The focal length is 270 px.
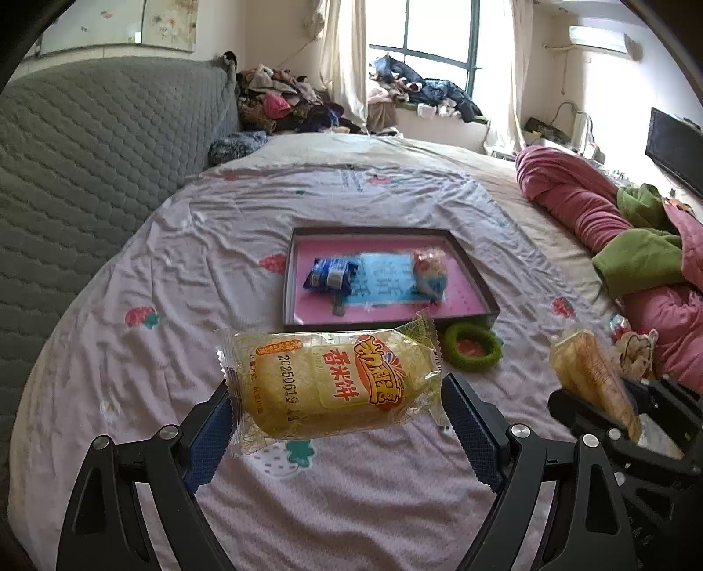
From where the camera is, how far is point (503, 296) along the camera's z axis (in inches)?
16.33

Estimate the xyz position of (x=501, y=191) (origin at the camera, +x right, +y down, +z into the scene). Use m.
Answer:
(0.588, -0.420, 0.854)

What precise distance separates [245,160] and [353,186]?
1.925ft

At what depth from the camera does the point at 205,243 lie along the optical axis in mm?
478

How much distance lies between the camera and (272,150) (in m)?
1.081

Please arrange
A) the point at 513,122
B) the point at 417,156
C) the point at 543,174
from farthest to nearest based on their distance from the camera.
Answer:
the point at 513,122 → the point at 417,156 → the point at 543,174

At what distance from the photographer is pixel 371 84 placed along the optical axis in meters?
1.997

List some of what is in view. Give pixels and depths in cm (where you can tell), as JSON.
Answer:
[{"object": "green ring", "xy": [472, 349]}, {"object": "bed sheet", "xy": [185, 272], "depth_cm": 41.7}, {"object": "shallow dark tray", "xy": [479, 281], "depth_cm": 40.7}, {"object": "yellow cake packet", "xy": [334, 387], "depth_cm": 9.8}, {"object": "blue wrapper", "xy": [330, 275], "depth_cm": 39.0}, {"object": "small clear bag", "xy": [431, 275]}]

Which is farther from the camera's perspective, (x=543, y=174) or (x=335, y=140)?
(x=335, y=140)

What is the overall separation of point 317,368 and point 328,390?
10 mm

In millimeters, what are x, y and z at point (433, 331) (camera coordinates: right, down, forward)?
(44, 16, 134)

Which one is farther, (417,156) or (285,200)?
(417,156)

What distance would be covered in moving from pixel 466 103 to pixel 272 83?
2.015m

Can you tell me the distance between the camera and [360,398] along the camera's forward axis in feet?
0.323

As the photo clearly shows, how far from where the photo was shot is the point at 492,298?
37.0 centimetres

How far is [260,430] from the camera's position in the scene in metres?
0.094

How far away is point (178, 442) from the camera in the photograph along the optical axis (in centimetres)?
6.5

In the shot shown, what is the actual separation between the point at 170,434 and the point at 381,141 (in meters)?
1.551
